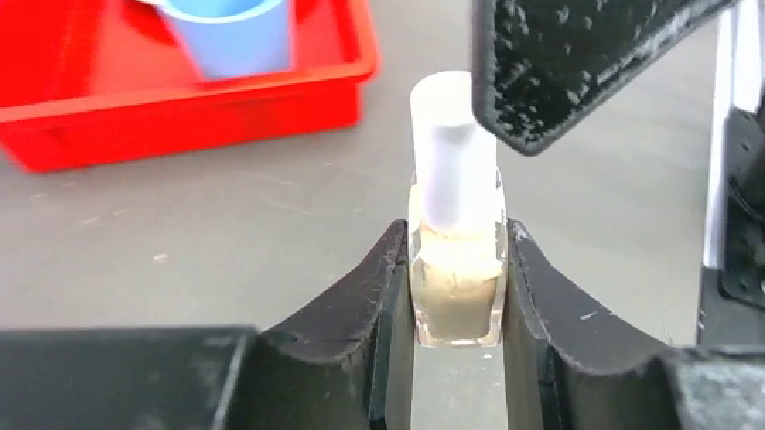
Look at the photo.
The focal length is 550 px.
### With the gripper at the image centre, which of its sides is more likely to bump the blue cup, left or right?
Left.

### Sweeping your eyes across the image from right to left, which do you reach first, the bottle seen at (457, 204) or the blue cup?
The bottle.

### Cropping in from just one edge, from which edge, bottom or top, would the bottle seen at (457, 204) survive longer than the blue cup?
Top.

